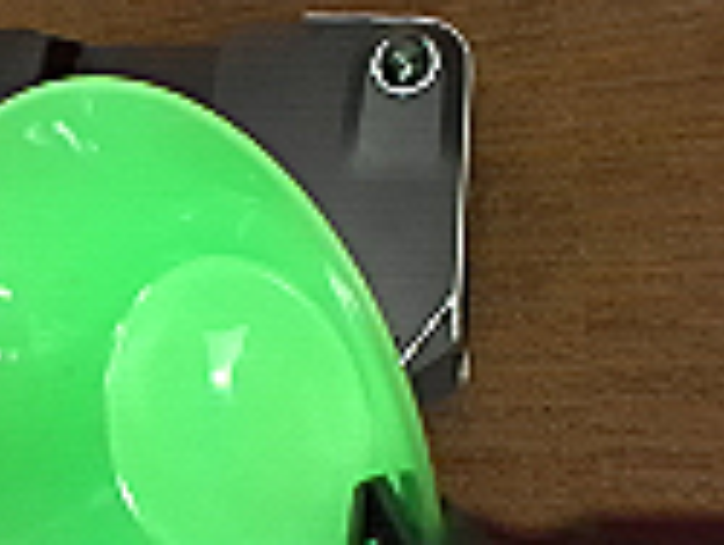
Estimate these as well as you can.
1. So which is further, the surface at [321, 420] or the surface at [587, 449]?
surface at [587, 449]
2. Depth to the surface at [141, 304], please. In meters, please. Just the number.
0.18
3. distance camera the surface at [43, 327]
In meters, please. Just the number.
0.17
4. the depth at the surface at [309, 84], in meters? Just the number.
0.46
5. i need the depth for the surface at [333, 333]
In meters, please. Just the number.
0.15
6. Let me know the depth of the surface at [263, 275]. In meters, please. Just the number.
0.16
